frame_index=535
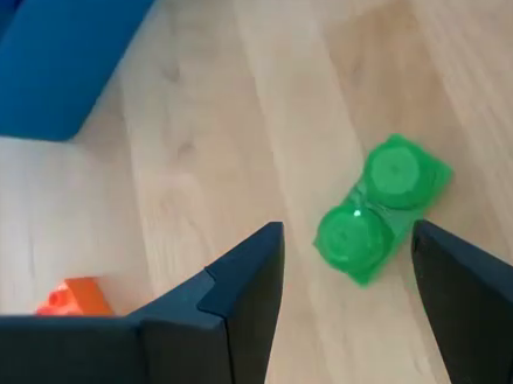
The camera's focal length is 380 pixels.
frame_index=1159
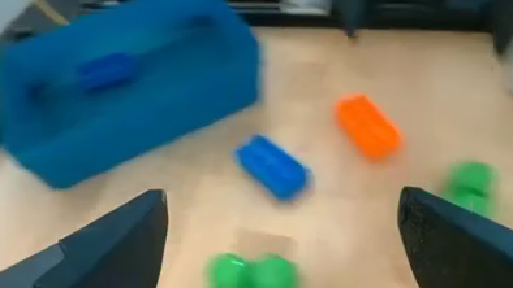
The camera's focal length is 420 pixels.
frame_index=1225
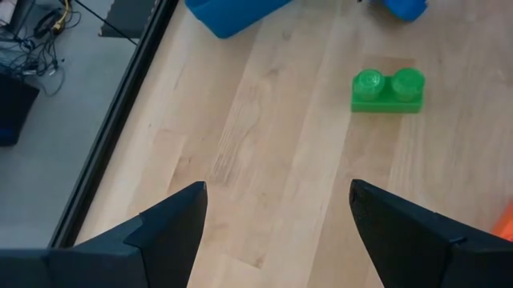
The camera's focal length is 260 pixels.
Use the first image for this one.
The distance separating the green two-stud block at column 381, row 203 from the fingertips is 0.059 metres.
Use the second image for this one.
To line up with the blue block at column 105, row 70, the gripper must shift left.
